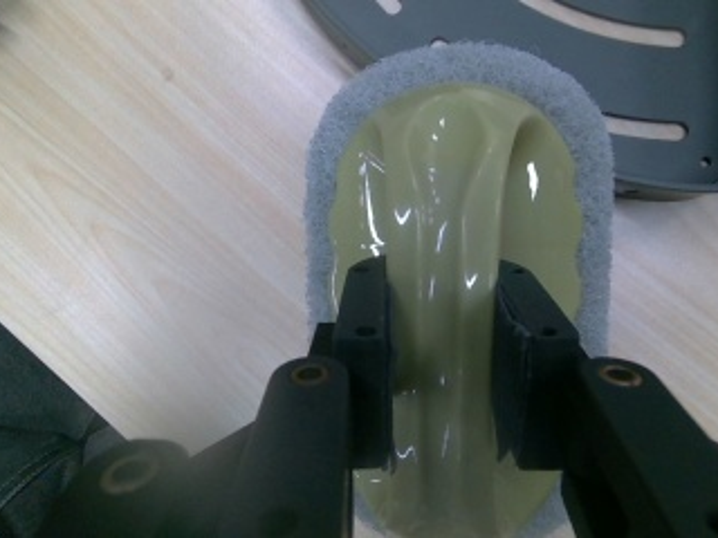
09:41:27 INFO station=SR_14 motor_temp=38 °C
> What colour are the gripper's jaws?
Black
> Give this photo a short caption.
Robot gripper around a scrubber's handle
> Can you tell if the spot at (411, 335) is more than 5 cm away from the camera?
yes
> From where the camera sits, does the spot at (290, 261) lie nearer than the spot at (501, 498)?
no
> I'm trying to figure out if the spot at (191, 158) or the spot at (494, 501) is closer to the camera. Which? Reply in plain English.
The spot at (494, 501), it seems.
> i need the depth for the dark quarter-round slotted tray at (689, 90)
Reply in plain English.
It's about 20 cm away.
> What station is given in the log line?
The station in the log line is SR_14.
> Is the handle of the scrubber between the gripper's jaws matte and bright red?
No, it's glossy and yellow-green.
